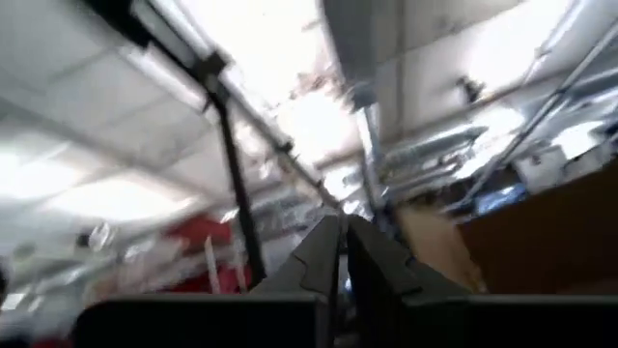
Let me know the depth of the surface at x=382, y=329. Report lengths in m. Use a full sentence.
The surface at x=382, y=329 lies at roughly 0.067 m from the camera.
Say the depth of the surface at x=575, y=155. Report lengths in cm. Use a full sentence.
The camera sees the surface at x=575, y=155 at a depth of 292.3 cm.
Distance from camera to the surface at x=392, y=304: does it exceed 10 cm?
no
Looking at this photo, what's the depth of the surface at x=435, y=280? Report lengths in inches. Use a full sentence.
The surface at x=435, y=280 sits 2.4 in from the camera.
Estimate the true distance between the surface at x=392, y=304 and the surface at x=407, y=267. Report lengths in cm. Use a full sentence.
The actual distance between the surface at x=392, y=304 and the surface at x=407, y=267 is close to 1.0 cm.
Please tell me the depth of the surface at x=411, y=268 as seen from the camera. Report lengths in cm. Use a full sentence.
In camera coordinates, the surface at x=411, y=268 has a depth of 6.7 cm.
